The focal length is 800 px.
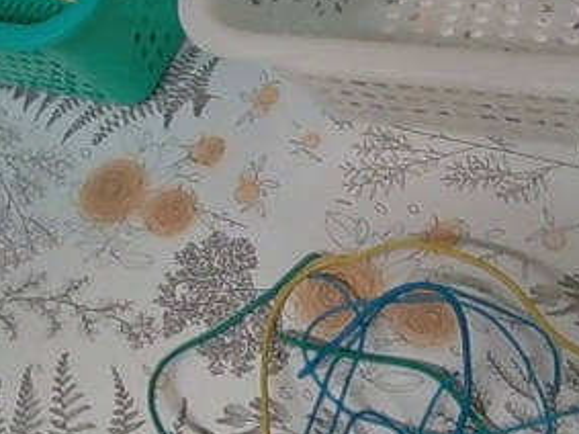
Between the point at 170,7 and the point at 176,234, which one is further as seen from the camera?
the point at 170,7

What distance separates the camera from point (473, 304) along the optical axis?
1.125ft

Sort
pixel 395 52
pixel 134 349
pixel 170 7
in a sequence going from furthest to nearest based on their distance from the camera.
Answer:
pixel 170 7 > pixel 134 349 > pixel 395 52

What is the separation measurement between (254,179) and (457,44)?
4.93 inches

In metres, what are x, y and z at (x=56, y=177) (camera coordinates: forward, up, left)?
(0.455, 0.023, 0.133)

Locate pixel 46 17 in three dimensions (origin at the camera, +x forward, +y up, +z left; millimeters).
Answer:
(521, 131, 160)

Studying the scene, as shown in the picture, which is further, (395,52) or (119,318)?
(119,318)

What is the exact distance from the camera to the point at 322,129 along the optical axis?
0.414 metres

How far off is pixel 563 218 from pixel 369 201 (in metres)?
0.090

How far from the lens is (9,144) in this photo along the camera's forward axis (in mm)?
481

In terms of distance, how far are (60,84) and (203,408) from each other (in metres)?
0.204

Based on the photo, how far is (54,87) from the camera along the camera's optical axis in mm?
463

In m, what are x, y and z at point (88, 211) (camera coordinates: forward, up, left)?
(0.436, 0.003, 0.109)

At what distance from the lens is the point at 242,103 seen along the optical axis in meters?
0.439

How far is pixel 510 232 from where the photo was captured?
1.163 ft

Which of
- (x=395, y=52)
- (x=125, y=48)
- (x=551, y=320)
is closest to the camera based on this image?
(x=395, y=52)

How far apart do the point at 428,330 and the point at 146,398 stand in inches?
5.22

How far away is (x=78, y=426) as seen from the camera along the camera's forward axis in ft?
1.229

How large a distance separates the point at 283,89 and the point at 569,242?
0.174 m

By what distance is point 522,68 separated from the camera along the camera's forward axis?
0.267 metres

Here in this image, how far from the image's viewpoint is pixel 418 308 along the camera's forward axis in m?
0.351

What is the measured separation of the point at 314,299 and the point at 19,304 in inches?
6.33
